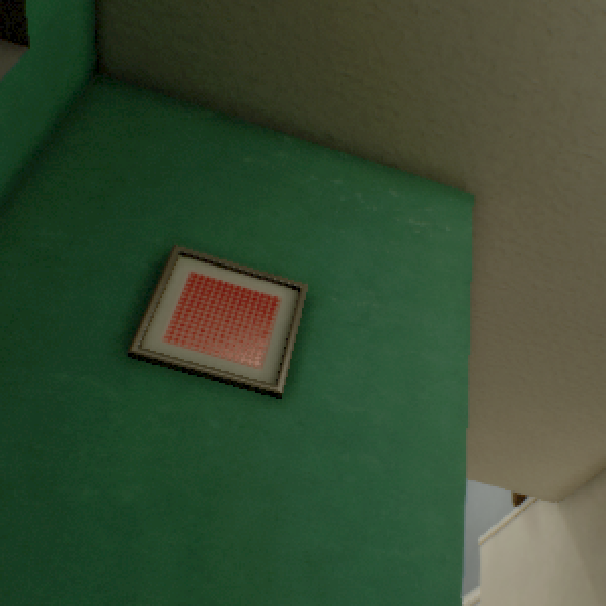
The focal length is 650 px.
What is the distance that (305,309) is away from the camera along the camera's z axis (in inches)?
64.8

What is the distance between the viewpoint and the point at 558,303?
2389mm

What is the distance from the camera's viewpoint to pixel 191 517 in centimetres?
122

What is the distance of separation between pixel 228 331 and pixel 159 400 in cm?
24

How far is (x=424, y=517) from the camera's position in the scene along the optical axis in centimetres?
133

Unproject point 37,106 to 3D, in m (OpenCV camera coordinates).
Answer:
(-0.66, -0.48, 1.71)

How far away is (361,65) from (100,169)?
2.55ft

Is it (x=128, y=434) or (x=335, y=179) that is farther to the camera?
(x=335, y=179)

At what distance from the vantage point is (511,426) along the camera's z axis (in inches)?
117

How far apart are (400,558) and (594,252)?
1407 mm

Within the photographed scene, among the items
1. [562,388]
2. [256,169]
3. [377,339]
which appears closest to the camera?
[377,339]

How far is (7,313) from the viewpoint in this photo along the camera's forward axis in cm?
144

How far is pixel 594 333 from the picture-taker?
246cm

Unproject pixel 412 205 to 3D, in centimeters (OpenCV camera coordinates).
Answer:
(34, -28, 202)

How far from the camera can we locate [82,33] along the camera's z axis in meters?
1.89

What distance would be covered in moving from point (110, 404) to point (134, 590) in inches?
15.5

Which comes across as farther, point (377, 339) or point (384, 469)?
point (377, 339)

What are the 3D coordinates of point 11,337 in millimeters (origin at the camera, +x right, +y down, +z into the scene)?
(-621, 82, 1401)

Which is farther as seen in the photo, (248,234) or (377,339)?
(248,234)

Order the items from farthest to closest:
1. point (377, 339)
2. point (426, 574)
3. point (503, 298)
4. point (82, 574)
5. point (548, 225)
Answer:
point (503, 298), point (548, 225), point (377, 339), point (426, 574), point (82, 574)

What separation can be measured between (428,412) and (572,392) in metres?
1.49

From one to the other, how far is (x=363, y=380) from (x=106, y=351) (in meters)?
0.59

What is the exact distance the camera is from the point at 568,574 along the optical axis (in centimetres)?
307
